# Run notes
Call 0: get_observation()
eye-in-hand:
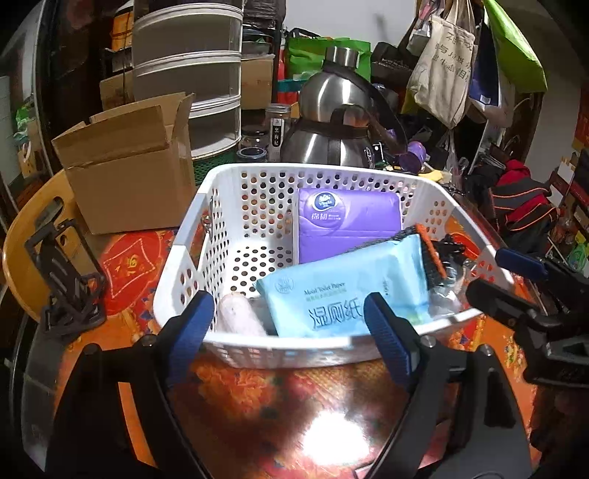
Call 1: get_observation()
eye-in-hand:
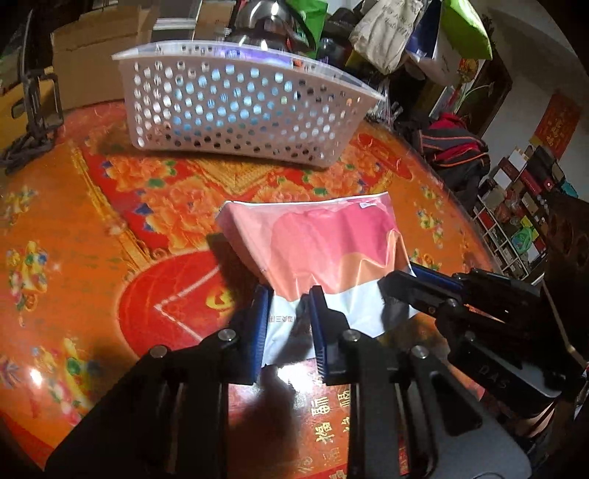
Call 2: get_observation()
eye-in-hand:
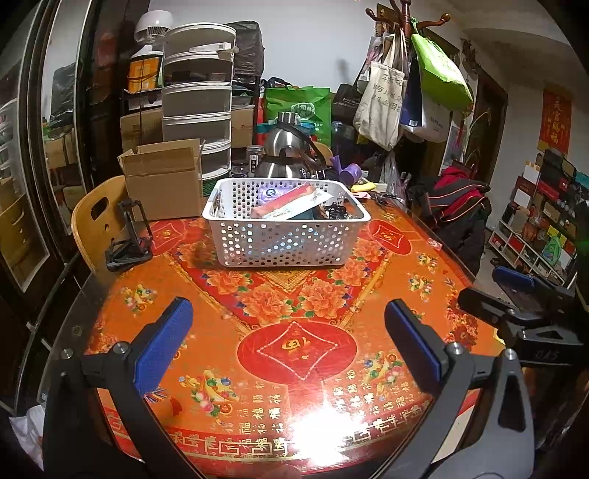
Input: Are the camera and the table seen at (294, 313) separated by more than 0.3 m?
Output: yes
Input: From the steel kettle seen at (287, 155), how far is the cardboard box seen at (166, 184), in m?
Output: 0.33 m
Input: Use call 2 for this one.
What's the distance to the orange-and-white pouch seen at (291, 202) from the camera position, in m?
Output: 0.43 m
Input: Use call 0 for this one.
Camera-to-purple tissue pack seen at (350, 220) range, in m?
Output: 0.23 m
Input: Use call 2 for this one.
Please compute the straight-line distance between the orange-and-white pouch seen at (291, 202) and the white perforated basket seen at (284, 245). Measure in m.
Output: 0.08 m
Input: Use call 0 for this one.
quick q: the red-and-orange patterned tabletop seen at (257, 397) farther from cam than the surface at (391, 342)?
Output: yes
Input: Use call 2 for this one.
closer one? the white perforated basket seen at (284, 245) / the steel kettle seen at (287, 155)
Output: the white perforated basket
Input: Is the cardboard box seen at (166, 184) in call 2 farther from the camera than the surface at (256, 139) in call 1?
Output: yes
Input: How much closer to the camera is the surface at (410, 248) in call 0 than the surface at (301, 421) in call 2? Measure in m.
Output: 0.04 m
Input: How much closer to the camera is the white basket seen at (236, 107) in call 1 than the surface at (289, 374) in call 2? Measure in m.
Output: 0.08 m
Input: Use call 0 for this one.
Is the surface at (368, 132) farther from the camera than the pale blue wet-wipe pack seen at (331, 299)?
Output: yes
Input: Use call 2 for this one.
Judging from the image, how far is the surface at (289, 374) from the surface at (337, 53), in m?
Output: 1.81 m
